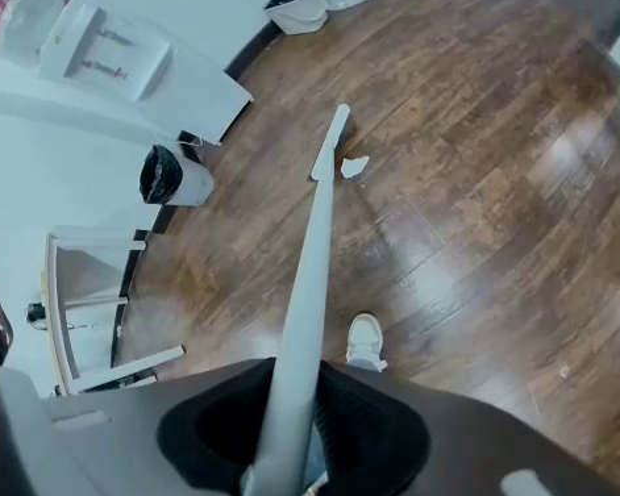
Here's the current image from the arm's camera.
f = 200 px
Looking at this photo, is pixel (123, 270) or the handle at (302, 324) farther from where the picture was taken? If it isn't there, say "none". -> pixel (123, 270)
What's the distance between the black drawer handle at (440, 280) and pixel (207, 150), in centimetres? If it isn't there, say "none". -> none
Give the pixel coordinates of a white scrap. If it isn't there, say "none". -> (353, 167)
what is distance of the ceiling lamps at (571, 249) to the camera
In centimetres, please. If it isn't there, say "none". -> none
